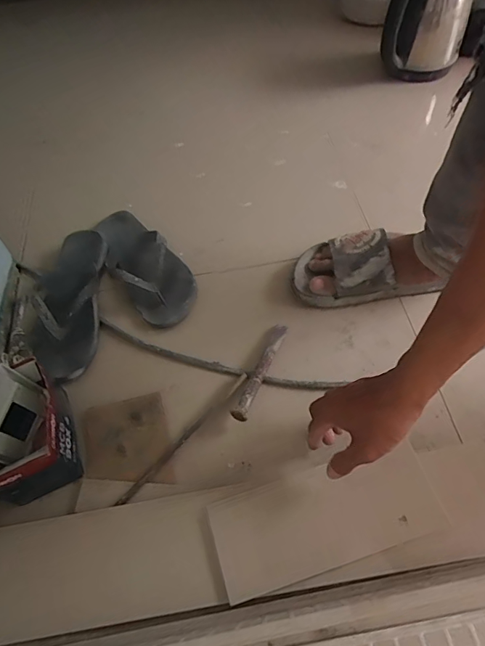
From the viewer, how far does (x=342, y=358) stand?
0.59 m

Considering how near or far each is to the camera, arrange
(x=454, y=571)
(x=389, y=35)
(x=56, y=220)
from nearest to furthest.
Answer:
1. (x=454, y=571)
2. (x=389, y=35)
3. (x=56, y=220)

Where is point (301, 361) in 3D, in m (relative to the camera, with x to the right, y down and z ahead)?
(0.082, 0.054, 0.589)

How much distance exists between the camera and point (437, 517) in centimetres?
46.2

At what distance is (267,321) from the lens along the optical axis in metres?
0.63

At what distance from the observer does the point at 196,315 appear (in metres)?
0.64

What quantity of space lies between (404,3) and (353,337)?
0.63 metres

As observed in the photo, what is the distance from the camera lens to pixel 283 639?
1.352 feet

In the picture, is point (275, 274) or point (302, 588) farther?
point (275, 274)

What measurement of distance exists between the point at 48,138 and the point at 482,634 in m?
1.09

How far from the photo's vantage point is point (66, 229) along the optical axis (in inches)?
45.00

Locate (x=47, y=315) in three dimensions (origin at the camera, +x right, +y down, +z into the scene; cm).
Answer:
(-28.2, -1.1, 61.5)

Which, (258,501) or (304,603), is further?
(258,501)

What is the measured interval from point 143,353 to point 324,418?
28.6cm

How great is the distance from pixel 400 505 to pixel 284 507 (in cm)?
12.7

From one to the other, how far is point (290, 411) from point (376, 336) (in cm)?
16.7

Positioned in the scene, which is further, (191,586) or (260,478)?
(260,478)

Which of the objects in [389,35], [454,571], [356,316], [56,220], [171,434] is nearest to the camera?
[454,571]

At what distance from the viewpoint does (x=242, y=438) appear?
546 millimetres

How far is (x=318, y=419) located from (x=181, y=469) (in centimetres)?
18.2

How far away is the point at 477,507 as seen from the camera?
18.65 inches

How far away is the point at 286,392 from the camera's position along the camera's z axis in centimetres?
57.1

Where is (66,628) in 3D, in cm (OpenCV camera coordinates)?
(-18.0, 31.3, 43.5)
